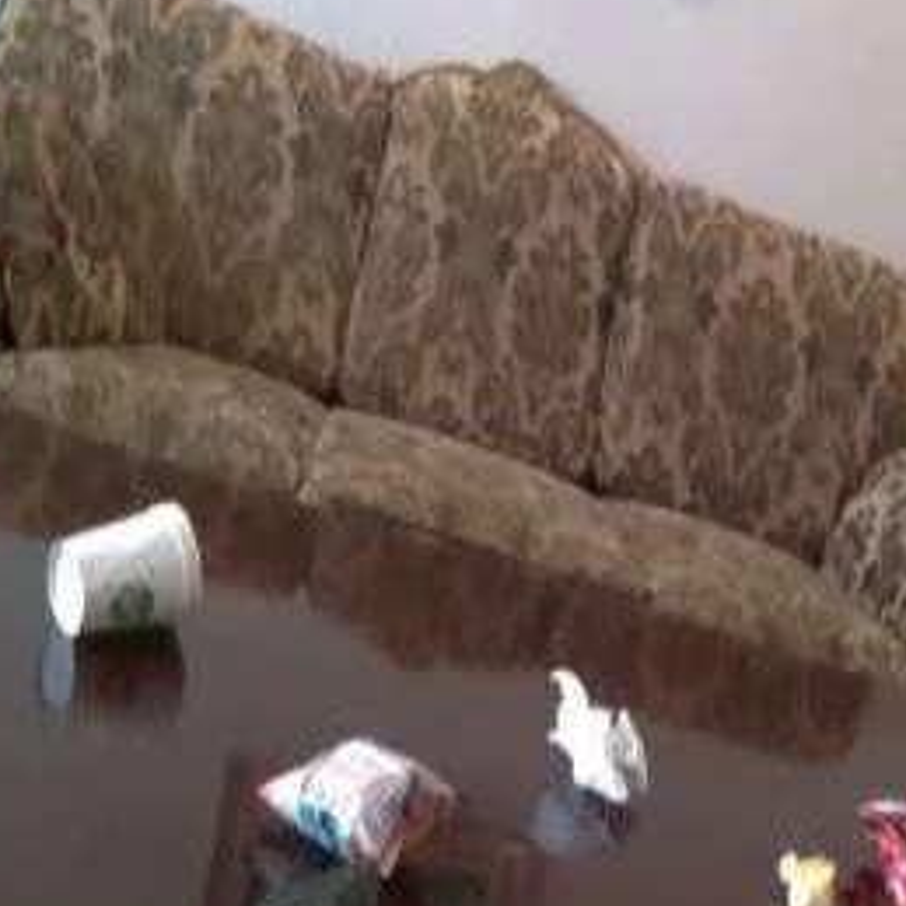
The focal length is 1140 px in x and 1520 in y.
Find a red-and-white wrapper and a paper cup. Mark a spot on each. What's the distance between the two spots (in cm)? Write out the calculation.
Red-and-white wrapper: at (369, 802), depth ≈ 70.8 cm
Paper cup: at (120, 575), depth ≈ 87.5 cm
Difference in the image plane ≈ 24.5 cm
Depth difference = 87.5 − 70.8 = 16.7 cm
Distance = √(difference in the image plane² + depth difference²) = √(24.5² + 16.7²) = 29.7 cm
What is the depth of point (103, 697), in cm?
82.0
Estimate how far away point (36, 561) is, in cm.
98.4
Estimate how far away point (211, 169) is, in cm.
223.2
